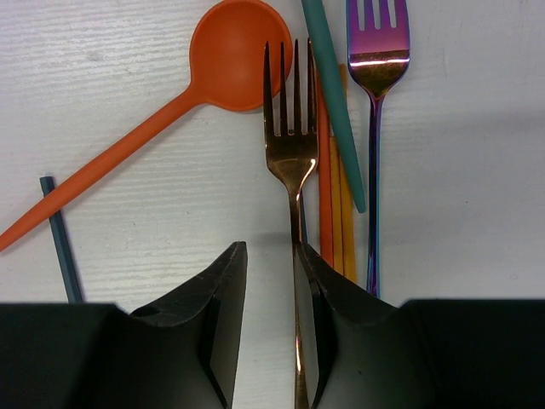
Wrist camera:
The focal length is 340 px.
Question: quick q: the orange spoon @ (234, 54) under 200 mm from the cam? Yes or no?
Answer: yes

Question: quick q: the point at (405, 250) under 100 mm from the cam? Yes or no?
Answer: no

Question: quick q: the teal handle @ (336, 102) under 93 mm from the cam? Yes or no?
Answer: no

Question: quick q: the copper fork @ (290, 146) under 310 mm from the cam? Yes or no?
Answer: yes

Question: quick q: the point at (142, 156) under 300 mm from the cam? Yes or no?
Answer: yes

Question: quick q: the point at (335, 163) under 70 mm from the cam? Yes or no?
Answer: no

